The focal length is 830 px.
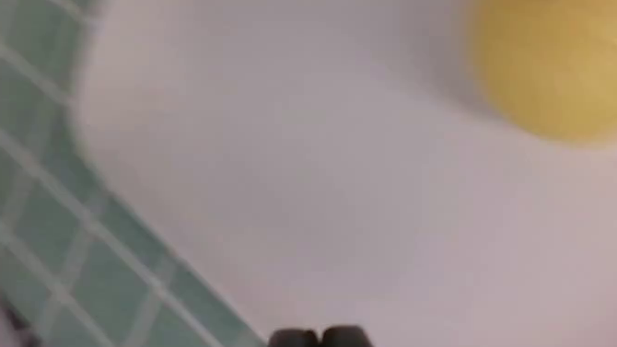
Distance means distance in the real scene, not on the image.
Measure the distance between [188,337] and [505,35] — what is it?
194 millimetres

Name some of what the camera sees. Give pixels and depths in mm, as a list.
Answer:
- white plate [323, 133]: 317 mm
- yellow bun [573, 29]: 226 mm

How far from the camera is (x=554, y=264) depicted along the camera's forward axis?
0.26 m

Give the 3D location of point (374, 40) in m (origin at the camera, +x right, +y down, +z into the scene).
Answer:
(0.024, -0.048, 0.304)

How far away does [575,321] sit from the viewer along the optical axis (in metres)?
0.26

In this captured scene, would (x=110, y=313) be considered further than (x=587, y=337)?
Yes

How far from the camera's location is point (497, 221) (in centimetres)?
27.6

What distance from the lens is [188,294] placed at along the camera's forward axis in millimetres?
359

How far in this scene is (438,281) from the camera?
0.29 m

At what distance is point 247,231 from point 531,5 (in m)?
0.15

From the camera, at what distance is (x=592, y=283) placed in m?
0.26

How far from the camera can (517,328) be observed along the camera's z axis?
0.27 m

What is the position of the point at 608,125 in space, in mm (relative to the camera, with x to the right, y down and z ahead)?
(80, -13, 226)

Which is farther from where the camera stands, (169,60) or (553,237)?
(169,60)

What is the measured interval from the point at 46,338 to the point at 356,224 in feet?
0.63

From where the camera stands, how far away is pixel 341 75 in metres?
0.31
